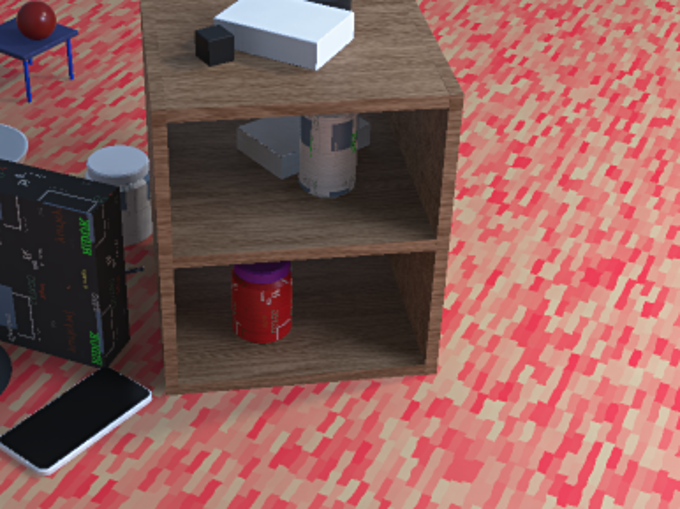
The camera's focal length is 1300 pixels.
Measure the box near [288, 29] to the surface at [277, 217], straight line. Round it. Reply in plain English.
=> The 3D distance between the box near [288, 29] and the surface at [277, 217] comes to 0.2 m.
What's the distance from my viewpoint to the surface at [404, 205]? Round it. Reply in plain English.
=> In camera coordinates, the surface at [404, 205] has a depth of 1.4 m.
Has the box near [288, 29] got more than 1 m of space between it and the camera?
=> Yes
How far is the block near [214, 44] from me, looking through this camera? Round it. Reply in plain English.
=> The block near [214, 44] has a depth from the camera of 1.2 m.
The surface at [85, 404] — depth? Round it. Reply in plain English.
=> The distance from the camera to the surface at [85, 404] is 1.3 m.
